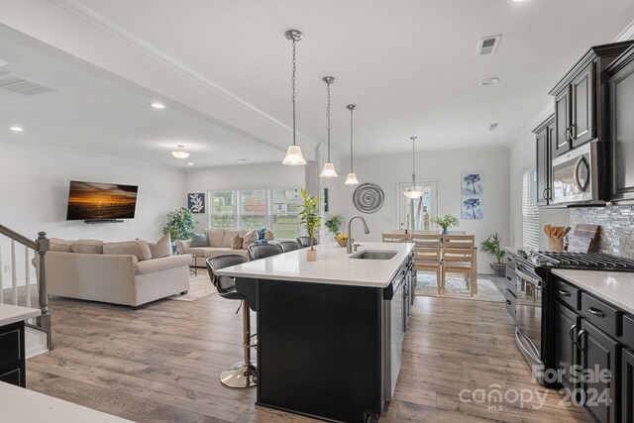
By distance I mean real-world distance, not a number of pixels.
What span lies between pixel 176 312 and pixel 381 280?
3.48 m

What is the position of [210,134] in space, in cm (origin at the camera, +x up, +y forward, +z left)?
(134, 579, 185)

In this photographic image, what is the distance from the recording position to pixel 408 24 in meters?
2.45

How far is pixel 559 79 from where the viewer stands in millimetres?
3459

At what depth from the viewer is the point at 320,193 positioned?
6.34 m

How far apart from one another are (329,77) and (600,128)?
227 cm

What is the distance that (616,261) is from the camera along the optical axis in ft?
8.21

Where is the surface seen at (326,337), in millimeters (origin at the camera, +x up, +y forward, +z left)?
(-791, 2092, -59)

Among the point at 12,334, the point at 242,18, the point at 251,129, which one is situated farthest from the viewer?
the point at 251,129

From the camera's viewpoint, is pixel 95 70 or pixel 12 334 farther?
pixel 95 70

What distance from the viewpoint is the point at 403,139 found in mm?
6219

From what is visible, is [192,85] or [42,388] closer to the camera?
[42,388]

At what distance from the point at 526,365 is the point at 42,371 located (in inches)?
160

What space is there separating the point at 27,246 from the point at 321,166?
4535 millimetres

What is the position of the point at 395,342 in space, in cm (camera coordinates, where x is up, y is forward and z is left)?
(-93, 237, -56)

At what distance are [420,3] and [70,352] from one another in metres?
4.20

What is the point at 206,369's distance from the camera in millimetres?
2799

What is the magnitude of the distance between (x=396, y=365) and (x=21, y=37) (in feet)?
10.5

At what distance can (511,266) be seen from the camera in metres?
3.54

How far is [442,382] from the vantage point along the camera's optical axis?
2.56 m

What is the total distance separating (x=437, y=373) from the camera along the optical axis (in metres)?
2.70

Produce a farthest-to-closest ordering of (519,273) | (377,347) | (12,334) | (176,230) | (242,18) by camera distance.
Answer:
(176,230)
(519,273)
(242,18)
(377,347)
(12,334)
